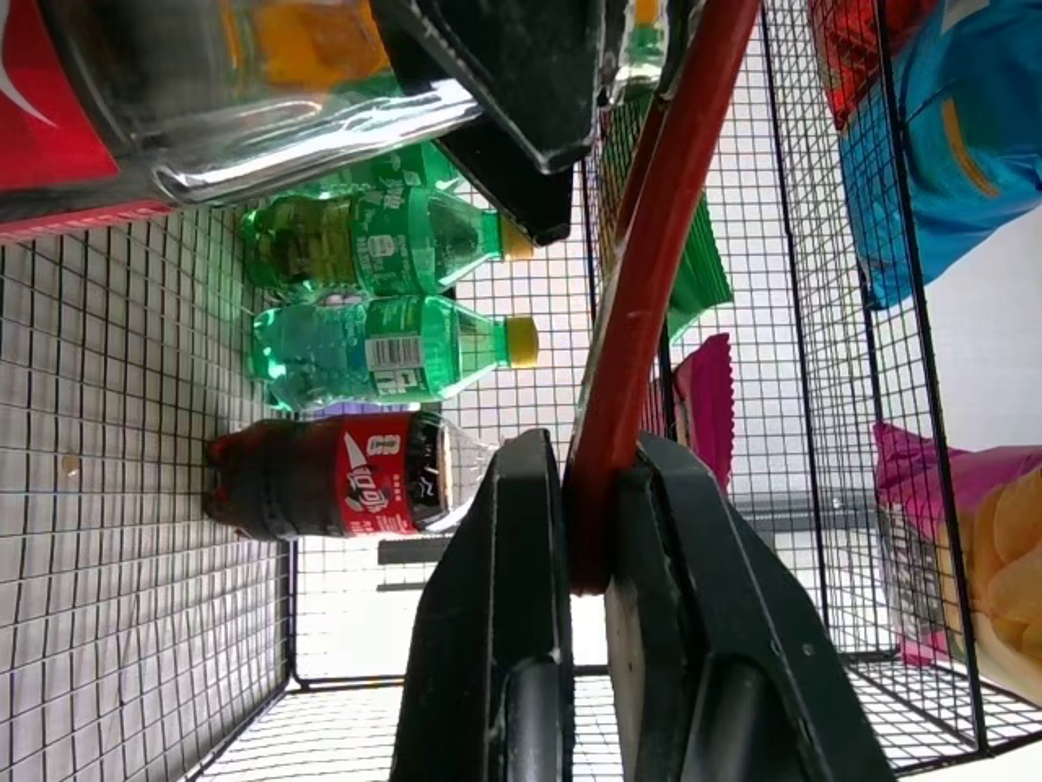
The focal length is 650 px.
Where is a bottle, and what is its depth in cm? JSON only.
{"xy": [407, 349], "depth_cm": 34.7}
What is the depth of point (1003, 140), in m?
0.296
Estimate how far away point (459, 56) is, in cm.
6.5
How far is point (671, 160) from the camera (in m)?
0.076
